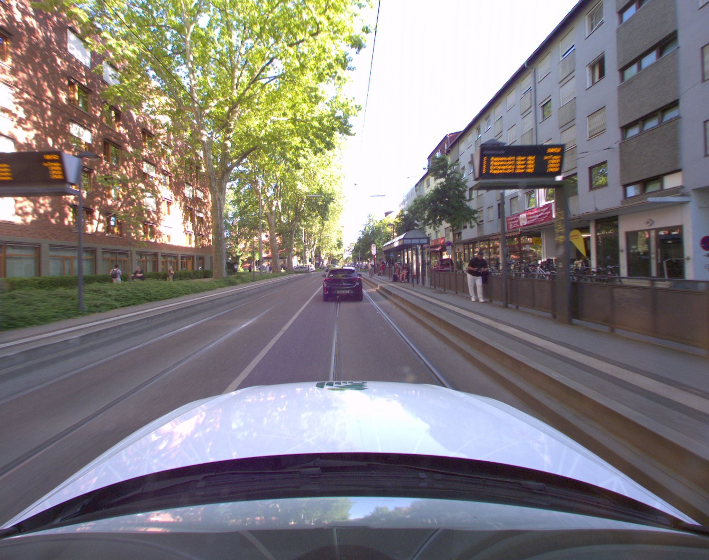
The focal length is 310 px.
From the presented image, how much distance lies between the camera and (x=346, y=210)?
235 feet

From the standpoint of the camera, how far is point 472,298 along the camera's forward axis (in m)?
10.2

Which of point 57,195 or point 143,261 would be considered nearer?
point 57,195

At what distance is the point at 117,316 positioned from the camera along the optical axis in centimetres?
786

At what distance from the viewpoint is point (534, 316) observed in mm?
7196

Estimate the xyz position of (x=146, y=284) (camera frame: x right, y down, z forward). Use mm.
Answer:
(-8486, 177, 12234)

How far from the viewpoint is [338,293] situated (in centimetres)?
1263

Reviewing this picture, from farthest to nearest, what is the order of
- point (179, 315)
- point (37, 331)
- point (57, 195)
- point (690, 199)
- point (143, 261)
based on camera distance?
point (143, 261) > point (690, 199) > point (179, 315) > point (37, 331) > point (57, 195)

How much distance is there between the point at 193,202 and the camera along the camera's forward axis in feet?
129

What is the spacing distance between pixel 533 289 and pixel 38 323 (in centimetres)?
1181

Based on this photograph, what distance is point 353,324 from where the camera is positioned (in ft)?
26.2

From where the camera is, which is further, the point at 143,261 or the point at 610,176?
the point at 143,261

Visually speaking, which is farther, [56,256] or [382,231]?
[382,231]

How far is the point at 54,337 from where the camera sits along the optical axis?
5.53m

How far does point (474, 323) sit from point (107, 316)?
30.1 feet

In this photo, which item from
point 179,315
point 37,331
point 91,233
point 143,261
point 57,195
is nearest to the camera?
point 57,195

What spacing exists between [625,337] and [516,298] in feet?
10.8

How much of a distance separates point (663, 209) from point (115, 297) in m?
21.6

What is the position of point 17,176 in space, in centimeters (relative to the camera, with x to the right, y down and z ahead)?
(-651, -197, 555)

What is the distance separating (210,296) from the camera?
501 inches

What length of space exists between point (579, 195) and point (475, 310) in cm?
1531

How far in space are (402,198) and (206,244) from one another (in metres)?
36.9

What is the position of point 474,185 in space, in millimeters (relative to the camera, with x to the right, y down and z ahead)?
(2382, -1892, 6309)
